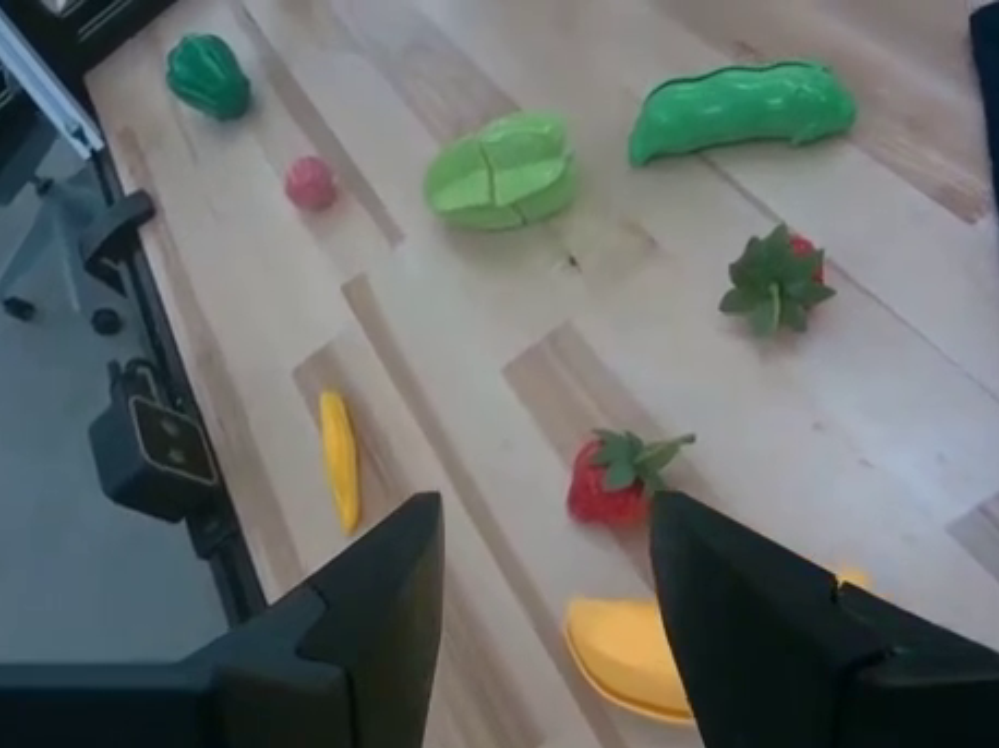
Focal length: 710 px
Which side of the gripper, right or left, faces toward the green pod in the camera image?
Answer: right
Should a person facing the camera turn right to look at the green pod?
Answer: no
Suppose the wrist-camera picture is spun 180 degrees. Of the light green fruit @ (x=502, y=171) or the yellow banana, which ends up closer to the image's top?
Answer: the yellow banana
